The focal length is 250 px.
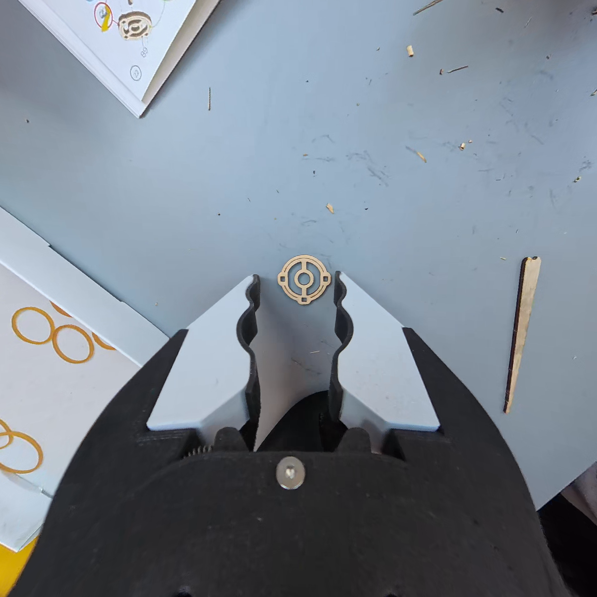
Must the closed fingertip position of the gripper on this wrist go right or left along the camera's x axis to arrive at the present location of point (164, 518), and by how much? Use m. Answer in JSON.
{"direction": "left", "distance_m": 0.023}

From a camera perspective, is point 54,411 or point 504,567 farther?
point 54,411

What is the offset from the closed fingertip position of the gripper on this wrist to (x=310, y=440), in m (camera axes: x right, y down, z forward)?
(0.008, 0.108, 0.012)

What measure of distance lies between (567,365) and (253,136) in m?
0.241

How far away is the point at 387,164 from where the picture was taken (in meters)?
0.139

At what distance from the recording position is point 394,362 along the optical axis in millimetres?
79

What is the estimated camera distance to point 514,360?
16.0 centimetres

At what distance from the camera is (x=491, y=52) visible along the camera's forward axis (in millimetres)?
124

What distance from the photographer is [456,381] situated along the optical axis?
7.3 centimetres

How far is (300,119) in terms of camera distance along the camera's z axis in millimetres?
135

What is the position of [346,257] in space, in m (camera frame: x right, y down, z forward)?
(0.029, -0.025, 0.152)

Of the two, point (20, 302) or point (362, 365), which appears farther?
point (20, 302)

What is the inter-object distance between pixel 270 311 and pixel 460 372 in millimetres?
133

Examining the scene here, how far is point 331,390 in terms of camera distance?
0.262 feet

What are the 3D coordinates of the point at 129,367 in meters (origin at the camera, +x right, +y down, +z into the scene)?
(-0.117, 0.048, 0.174)

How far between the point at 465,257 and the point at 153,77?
0.196 m

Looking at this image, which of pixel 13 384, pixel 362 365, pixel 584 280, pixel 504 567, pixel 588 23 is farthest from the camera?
pixel 13 384

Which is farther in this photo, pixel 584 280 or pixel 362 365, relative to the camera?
pixel 584 280

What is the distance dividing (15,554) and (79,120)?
11.59 inches

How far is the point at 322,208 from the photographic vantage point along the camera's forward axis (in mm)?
146

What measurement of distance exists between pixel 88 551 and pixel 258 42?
19.2 centimetres

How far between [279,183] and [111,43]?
0.105 metres

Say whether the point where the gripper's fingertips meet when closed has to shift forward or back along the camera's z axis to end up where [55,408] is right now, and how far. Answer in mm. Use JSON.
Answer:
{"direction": "forward", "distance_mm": 31}

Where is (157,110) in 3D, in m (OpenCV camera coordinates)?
(-0.076, -0.102, 0.136)

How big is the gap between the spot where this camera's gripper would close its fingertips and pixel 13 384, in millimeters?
220

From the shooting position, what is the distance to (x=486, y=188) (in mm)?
140

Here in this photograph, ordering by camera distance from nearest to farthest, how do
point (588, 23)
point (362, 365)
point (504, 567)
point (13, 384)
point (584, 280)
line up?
1. point (504, 567)
2. point (362, 365)
3. point (588, 23)
4. point (584, 280)
5. point (13, 384)
